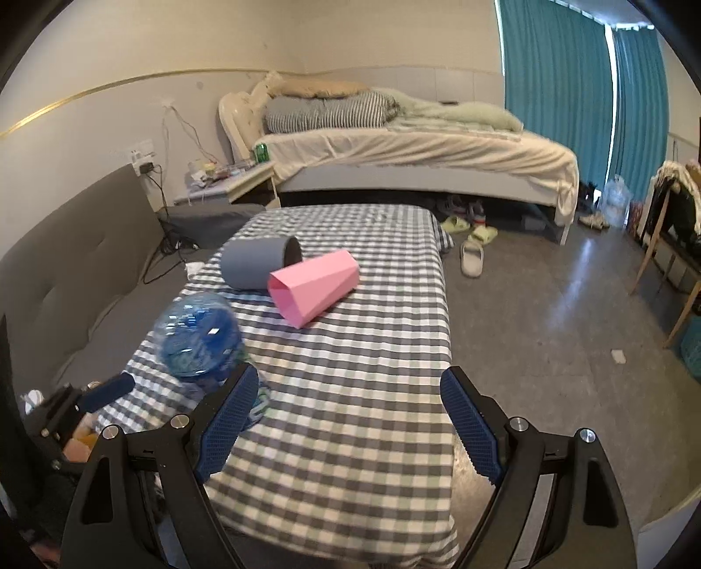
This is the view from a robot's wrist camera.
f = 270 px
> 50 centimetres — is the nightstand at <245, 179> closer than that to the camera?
nope
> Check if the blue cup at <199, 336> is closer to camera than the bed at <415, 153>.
yep
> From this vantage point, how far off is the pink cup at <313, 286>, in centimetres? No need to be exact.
28
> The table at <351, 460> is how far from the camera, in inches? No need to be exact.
7
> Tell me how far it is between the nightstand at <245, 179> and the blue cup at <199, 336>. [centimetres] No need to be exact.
122
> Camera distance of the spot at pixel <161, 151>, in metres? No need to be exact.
0.95
